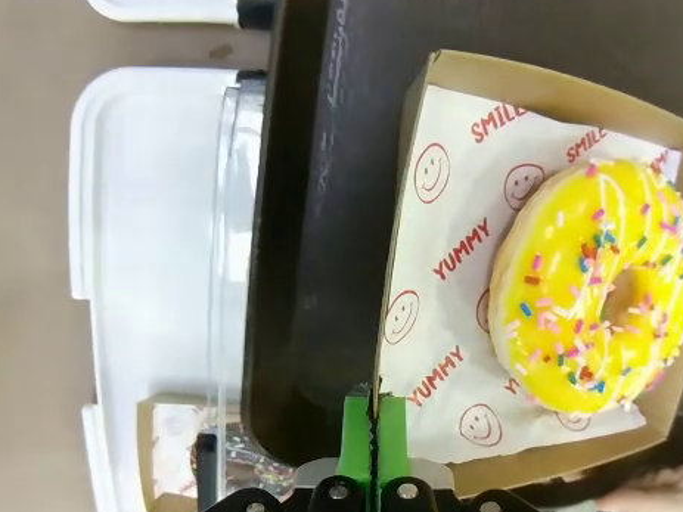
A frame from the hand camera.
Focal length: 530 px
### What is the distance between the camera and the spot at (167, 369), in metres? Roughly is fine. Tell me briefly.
Around 0.43m.

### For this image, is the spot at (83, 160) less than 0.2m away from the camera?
No

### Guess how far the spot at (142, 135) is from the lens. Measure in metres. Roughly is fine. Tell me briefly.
About 0.38m from the camera.

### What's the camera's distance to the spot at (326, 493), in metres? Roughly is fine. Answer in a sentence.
It's about 0.10m away.

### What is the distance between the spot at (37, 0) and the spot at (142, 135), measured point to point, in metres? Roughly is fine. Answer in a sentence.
I'd say 0.16m.

